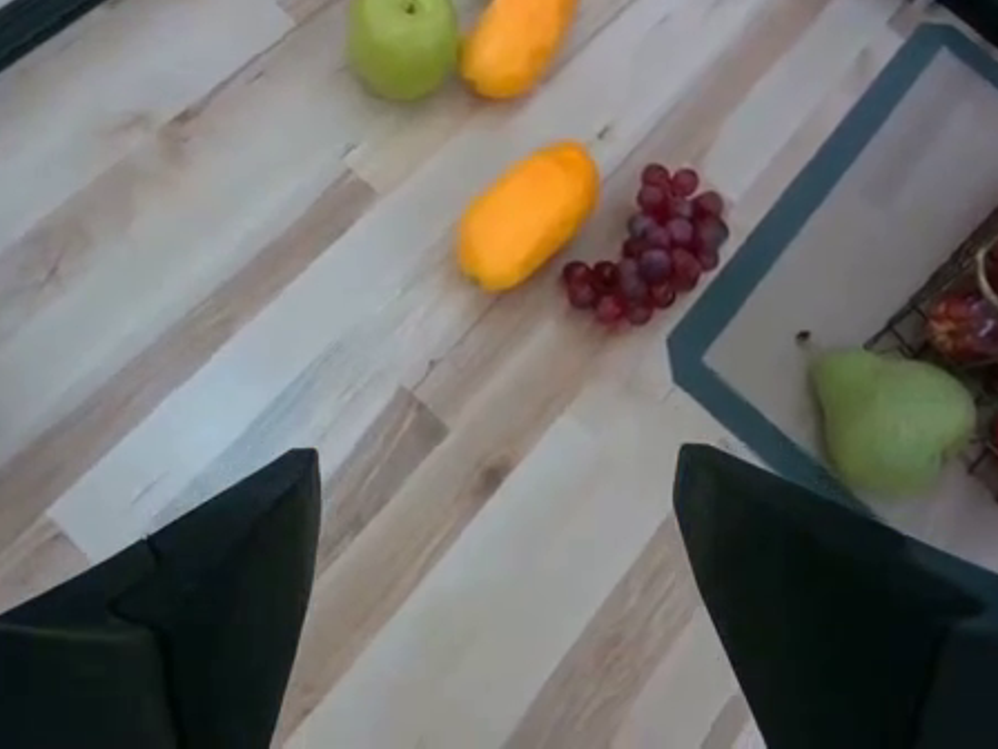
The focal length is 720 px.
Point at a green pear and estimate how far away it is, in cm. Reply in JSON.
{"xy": [898, 411], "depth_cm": 40.0}
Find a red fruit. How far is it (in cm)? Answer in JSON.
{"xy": [685, 179], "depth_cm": 46.3}
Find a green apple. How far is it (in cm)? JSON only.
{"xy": [404, 39], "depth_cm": 43.5}
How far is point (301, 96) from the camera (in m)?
0.477
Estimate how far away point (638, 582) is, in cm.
42.0
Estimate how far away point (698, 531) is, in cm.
9.9
